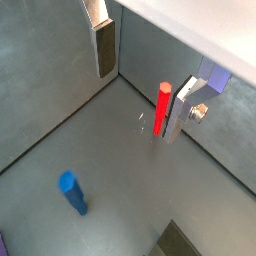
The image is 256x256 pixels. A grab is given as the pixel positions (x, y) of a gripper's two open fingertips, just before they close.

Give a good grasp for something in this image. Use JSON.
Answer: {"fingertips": [[59, 206], [85, 179]]}

